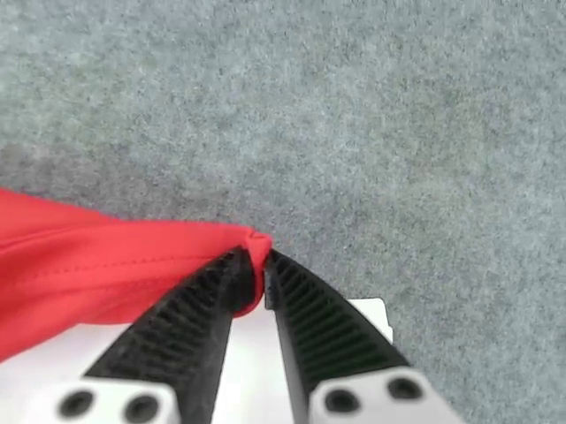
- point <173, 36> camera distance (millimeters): 169
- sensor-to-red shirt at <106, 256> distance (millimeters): 138
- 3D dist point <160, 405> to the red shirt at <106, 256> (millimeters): 77
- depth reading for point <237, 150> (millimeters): 173
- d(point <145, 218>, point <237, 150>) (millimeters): 47
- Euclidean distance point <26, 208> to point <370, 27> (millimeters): 167
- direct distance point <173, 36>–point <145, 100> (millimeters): 30
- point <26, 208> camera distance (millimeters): 136
